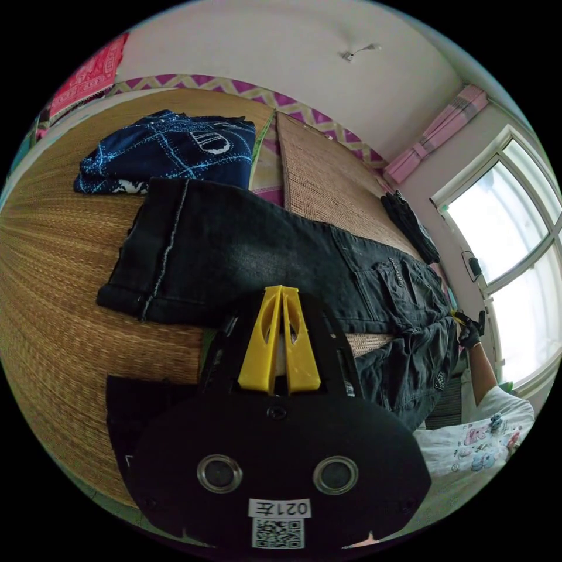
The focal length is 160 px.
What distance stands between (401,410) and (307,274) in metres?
0.35

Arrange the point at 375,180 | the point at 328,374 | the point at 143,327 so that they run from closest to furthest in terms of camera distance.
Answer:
the point at 328,374 < the point at 143,327 < the point at 375,180

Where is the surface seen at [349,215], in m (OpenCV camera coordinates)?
(0.206, -0.226, 0.468)

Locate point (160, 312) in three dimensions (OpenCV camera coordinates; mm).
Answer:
(-121, 25, 133)

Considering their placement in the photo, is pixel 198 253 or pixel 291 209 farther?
pixel 291 209

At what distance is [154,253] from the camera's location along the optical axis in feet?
0.47

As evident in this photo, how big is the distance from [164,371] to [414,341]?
1.567ft

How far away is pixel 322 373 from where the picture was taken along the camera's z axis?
6.5 cm

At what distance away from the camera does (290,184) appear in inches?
14.73

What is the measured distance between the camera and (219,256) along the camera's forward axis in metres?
0.19

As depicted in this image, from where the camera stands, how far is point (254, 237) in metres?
0.22

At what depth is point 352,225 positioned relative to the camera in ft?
1.47

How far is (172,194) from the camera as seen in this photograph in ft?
0.56

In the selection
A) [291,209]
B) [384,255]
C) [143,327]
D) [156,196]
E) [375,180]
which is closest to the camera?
[143,327]

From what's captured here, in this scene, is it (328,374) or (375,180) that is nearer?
(328,374)

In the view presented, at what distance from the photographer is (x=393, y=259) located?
48.6 cm

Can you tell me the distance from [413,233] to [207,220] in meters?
0.99

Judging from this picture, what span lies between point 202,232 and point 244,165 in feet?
0.50

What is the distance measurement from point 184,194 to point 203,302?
5.95 inches

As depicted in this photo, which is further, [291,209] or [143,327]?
[291,209]

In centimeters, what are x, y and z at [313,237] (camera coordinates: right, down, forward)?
(5.8, -9.6, 30.8)

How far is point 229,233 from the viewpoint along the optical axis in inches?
8.00

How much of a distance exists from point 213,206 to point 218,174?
62 millimetres
